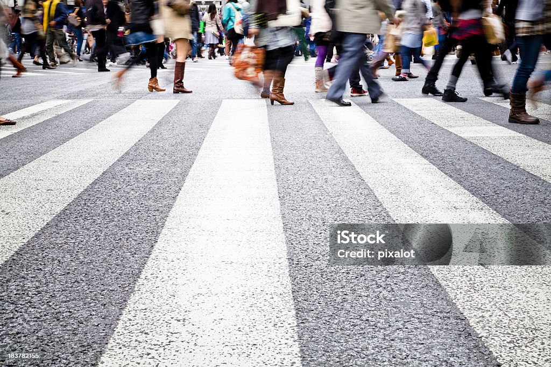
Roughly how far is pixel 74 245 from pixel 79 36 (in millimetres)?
19727

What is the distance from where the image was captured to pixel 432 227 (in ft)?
10.6

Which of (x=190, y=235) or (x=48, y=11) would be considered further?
(x=48, y=11)

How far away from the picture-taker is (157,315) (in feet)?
7.48

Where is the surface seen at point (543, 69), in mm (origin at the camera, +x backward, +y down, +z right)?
(-12891, -2331, 5455)

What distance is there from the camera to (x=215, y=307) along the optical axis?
235 cm

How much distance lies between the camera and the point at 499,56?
1983 centimetres

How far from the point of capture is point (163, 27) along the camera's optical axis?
945 centimetres

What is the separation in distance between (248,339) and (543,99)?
7.54 meters

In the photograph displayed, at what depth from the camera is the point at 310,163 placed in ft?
15.8

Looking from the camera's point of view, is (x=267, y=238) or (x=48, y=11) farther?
(x=48, y=11)

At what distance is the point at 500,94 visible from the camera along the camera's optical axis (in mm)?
8711

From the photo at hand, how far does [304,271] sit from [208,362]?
835mm

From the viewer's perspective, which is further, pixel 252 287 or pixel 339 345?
pixel 252 287

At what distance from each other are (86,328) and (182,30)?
7875mm

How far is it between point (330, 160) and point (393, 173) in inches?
24.6

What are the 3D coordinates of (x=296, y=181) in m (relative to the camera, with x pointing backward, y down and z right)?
(-4.29, -0.01, 0.14)

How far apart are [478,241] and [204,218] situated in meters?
1.43

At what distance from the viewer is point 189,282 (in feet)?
8.48

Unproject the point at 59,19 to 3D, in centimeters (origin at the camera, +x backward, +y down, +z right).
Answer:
(-1566, -406, -534)

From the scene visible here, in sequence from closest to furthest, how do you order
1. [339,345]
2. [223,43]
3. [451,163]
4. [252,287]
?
[339,345] < [252,287] < [451,163] < [223,43]

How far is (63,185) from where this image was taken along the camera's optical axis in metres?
4.23

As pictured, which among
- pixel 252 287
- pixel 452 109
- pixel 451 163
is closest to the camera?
pixel 252 287
